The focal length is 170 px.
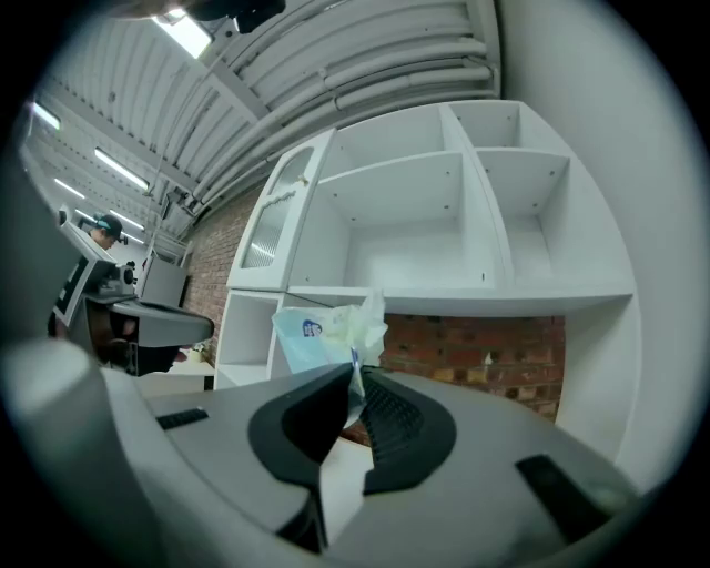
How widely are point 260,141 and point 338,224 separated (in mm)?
1455

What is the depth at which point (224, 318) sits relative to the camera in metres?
0.45

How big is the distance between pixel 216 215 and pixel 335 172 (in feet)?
7.80

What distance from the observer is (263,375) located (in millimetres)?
445

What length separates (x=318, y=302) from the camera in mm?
423

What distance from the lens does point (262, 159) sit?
1.25 meters

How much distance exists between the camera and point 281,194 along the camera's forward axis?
483mm

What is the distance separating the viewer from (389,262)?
1.775ft

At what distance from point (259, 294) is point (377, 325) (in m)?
0.39

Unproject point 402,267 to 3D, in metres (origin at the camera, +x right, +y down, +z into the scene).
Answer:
(0.146, -0.045, 0.519)

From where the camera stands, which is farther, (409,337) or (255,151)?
(255,151)

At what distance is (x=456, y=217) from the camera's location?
478 mm

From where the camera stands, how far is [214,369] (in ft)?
2.84

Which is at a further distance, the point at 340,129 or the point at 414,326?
the point at 340,129

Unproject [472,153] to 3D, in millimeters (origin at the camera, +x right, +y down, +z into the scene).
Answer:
(247, -274, 262)

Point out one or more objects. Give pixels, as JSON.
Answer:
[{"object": "person", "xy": [105, 229]}]

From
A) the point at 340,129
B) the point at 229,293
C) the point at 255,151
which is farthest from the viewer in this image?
the point at 255,151

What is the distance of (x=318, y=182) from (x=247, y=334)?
1.805 ft
